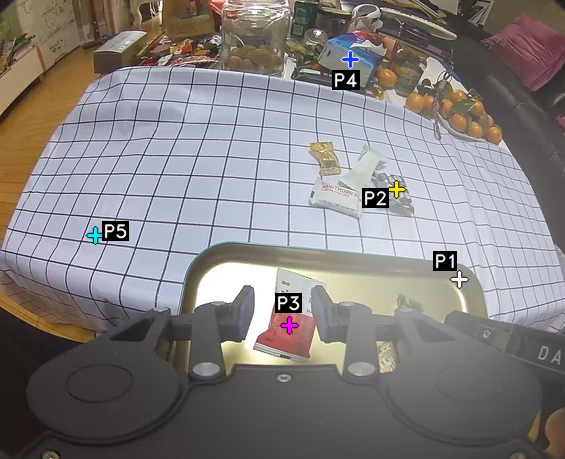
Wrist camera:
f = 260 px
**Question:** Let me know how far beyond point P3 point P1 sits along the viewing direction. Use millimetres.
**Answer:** I'd say 46 mm.

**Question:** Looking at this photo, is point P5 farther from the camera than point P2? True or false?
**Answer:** false

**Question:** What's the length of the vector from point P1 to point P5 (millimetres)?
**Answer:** My estimate is 412 mm.

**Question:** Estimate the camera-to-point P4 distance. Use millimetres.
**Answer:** It's roughly 380 mm from the lens.

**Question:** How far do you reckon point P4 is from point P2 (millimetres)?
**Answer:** I'd say 268 mm.

